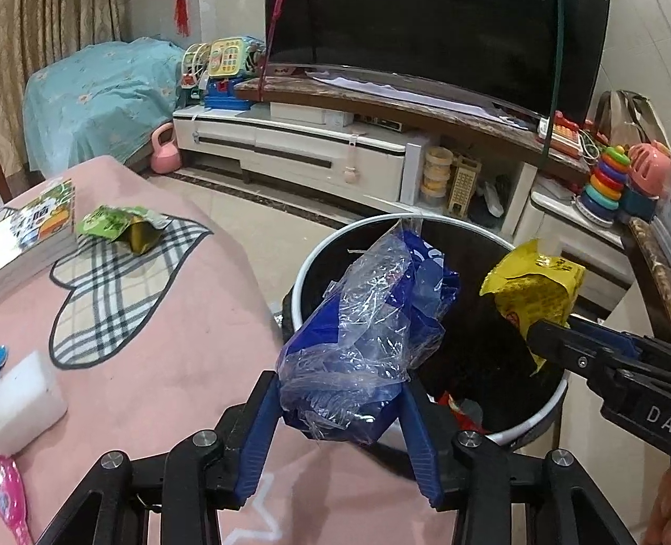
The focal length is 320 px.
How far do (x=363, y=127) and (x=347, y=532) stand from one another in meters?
1.134

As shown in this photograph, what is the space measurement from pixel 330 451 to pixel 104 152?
1.604 metres

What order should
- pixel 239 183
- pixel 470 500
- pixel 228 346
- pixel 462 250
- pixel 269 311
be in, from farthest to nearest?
pixel 239 183 > pixel 462 250 > pixel 269 311 > pixel 228 346 > pixel 470 500

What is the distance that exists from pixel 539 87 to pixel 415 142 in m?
0.468

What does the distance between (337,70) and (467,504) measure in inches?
53.51

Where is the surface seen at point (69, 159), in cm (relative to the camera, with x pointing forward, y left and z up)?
(106.6, 122.7, 55.8)

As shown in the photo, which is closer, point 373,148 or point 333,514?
point 333,514

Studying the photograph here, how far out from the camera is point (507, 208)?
96.9 cm

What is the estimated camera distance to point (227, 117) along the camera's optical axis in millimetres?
1189

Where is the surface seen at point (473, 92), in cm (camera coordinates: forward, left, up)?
(89.1, -45.3, 60.6)

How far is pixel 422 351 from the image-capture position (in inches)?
4.45

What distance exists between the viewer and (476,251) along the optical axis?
10.82 inches

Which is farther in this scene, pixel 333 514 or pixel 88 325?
pixel 88 325

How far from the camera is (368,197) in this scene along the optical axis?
1.100m

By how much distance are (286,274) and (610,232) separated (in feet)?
3.284

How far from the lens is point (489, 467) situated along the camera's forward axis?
59mm

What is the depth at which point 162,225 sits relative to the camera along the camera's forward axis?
27.2cm

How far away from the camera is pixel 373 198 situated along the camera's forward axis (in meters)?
1.090

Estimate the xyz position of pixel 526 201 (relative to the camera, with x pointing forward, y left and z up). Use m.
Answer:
(0.874, -0.592, 0.232)

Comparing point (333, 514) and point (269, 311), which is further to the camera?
point (269, 311)

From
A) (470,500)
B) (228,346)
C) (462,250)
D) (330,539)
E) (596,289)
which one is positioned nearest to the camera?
(470,500)

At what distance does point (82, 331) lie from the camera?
20.5 cm

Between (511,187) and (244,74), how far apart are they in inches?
45.49
